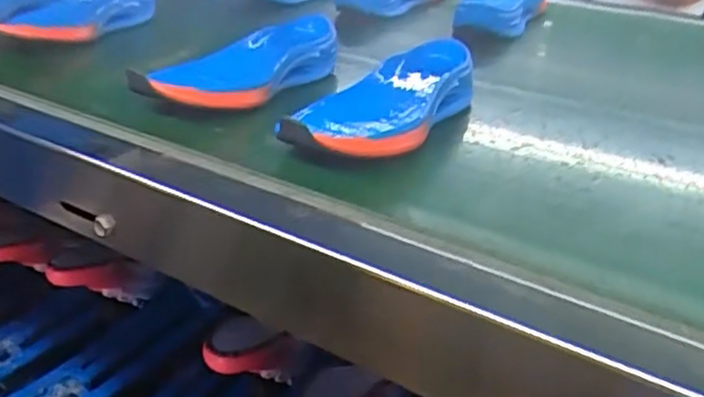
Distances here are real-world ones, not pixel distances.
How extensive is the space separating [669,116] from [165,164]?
0.421m

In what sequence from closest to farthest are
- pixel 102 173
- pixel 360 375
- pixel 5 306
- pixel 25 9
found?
pixel 102 173, pixel 360 375, pixel 25 9, pixel 5 306

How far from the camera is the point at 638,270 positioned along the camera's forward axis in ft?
1.318

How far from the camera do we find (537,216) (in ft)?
1.438

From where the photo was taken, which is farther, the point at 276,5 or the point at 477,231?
the point at 276,5

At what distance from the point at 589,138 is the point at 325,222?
10.86 inches

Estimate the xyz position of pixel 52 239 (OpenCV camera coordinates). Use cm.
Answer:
(-43.6, 6.0, 98.3)

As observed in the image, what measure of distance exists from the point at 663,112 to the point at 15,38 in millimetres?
635

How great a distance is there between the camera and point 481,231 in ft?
1.388

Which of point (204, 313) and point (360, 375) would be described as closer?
point (360, 375)

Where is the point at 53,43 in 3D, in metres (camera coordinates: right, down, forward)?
(-0.314, -0.163, 0.711)

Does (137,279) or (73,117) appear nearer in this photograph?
(73,117)

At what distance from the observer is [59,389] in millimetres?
832

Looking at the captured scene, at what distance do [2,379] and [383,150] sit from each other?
2.171 ft

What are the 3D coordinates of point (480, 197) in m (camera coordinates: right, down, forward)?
(0.086, -0.001, 0.453)

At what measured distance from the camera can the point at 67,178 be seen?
0.527 m

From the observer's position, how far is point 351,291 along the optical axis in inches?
21.38

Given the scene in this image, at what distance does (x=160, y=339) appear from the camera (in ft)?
2.989

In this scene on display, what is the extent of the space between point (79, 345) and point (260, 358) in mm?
319

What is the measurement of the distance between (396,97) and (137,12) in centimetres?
39.9

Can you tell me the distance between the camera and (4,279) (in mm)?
988

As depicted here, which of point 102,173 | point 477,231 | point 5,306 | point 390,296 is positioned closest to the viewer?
point 477,231

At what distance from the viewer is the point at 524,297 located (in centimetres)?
35.8
